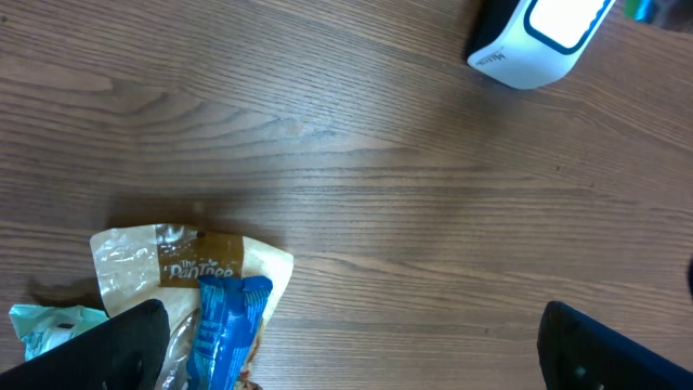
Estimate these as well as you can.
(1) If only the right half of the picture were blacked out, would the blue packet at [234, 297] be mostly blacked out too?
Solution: No
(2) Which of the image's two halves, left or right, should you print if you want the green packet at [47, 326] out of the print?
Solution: Right
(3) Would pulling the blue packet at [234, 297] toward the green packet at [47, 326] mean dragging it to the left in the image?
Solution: Yes
